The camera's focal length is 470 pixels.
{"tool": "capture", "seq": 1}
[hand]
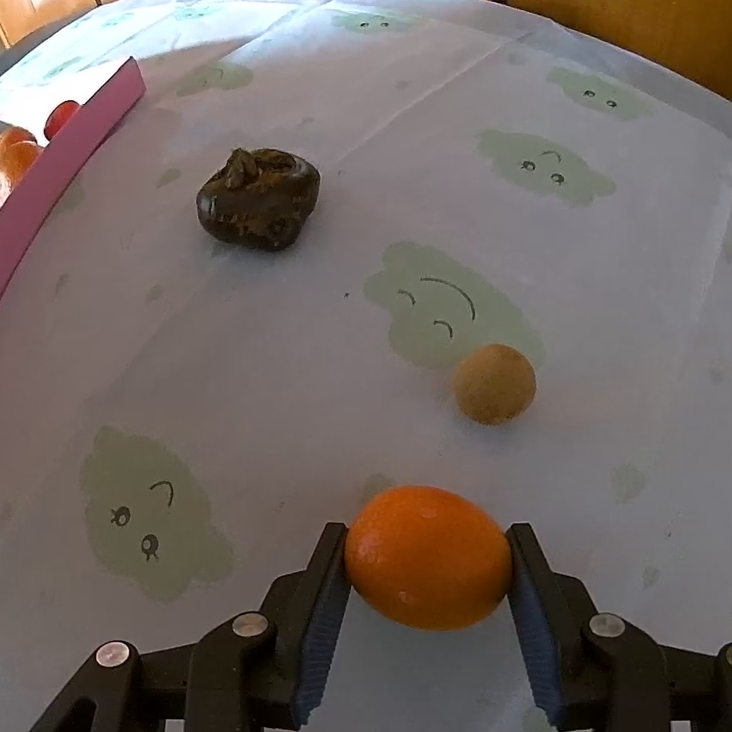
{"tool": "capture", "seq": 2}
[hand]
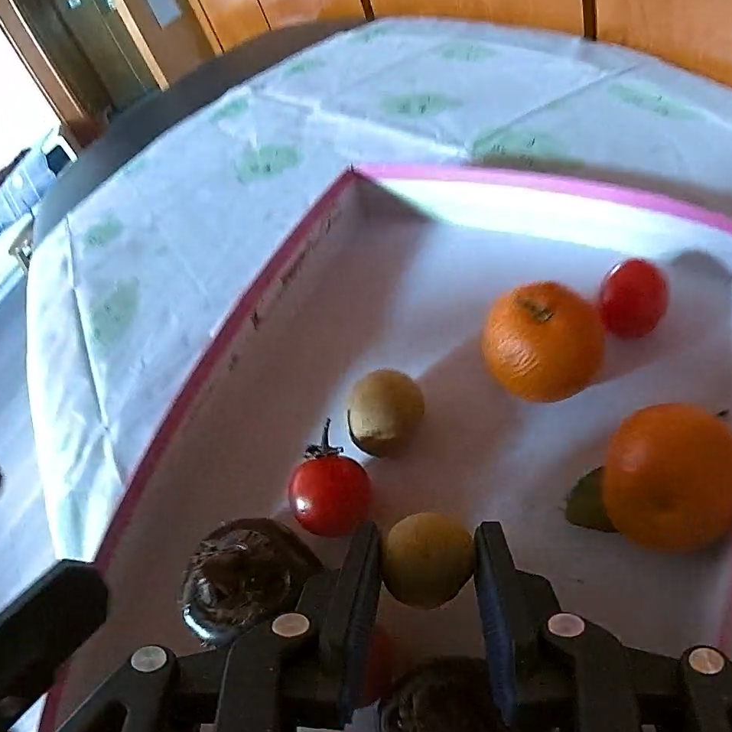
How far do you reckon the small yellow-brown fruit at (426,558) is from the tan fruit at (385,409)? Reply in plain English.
Just about 2 inches.
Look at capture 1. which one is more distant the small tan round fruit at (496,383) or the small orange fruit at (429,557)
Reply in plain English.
I think the small tan round fruit.
